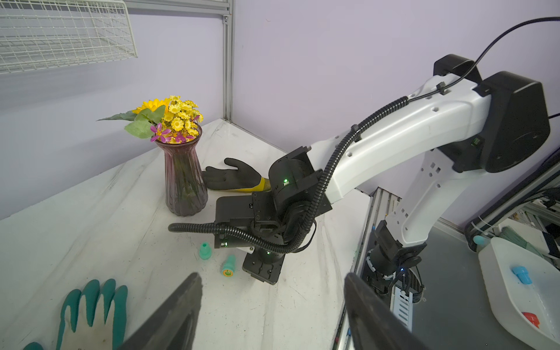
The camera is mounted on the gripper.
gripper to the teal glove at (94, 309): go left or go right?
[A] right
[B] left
[B]
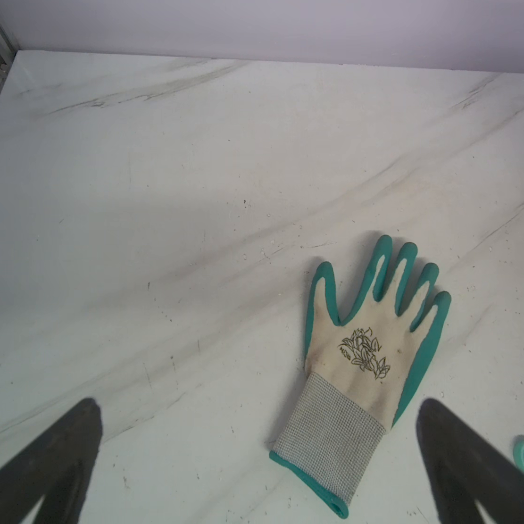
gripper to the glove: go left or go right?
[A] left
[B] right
[B]
